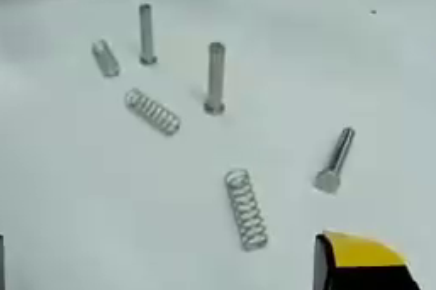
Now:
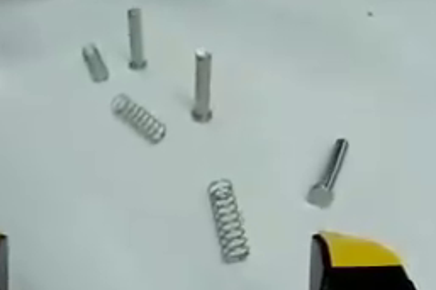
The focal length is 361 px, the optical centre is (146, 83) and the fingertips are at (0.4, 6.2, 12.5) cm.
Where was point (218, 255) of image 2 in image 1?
[235, 242]
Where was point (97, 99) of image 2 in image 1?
[109, 93]
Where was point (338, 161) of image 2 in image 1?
[345, 148]
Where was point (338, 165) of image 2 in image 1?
[345, 151]
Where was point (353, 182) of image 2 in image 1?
[360, 172]
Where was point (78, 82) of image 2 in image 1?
[89, 77]
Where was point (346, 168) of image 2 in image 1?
[353, 153]
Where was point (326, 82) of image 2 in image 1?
[331, 76]
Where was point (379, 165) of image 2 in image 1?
[383, 157]
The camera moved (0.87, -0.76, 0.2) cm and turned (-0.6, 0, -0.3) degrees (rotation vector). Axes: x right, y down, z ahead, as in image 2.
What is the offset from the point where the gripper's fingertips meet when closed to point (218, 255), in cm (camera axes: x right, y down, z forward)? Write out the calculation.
In image 1: (235, 242)
Lens distortion: large, but it has little effect on this depth
Corrected for the turn = (235, 242) rotated by (0.6, 0, 0.3) degrees = (234, 238)
Shift in y = 238 - 255 = -17 px
Pixels from centre = 238 - 83 = 155 px
Depth = (focal length · move down - pixels from centre · move ahead) / shift = (361 · (-0.76) - 155 · 0.2) / (-17) = (-274.36 - 31) / (-17) = -305.36 / (-17) = 18.0 cm
Right of the camera ≈ 3.9 cm
Down from the camera ≈ 9.5 cm
From the fingertips = (right, down, depth) - fingertips = (3.9, 9.5, 18.0) - (0.4, 6.2, 12.5) = (3.5, 3.3, 5.5) cm
Between the fingers? no
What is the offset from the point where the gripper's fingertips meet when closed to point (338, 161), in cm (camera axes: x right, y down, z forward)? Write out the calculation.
In image 1: (345, 148)
Lens distortion: too large to triangulate
Estimated depth ≈ 21.7 cm
Right of the camera ≈ 13.1 cm
Down from the camera ≈ 5.4 cm
From the fingertips = (right, down, depth) - fingertips = (13.1, 5.4, 21.7) - (0.4, 6.2, 12.5) = (12.7, -0.8, 9.2) cm
Between the fingers? no
